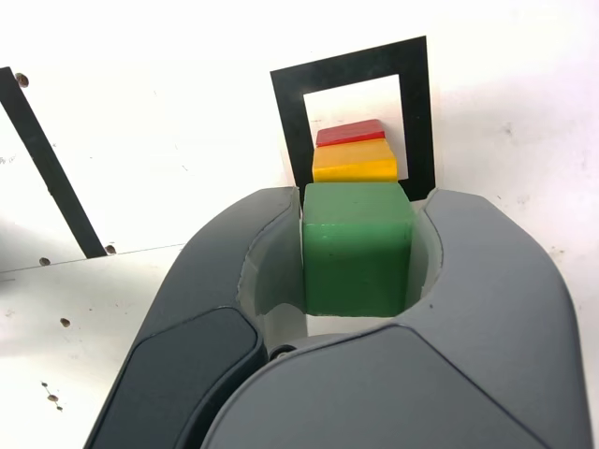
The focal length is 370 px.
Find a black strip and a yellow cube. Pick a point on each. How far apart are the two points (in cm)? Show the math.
Black strip: at (51, 166), depth ≈ 27.4 cm
Yellow cube: at (367, 161), depth ≈ 17.8 cm
Difference across the image ≈ 22.1 cm
Depth difference = 27.4 - 17.8 = 9.6 cm
Distance = √(difference across the image² + depth difference²) = √(22.1² + 9.6²) = 24.1 cm
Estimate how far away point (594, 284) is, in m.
0.28
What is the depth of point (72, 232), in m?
0.30
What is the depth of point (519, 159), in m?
0.25
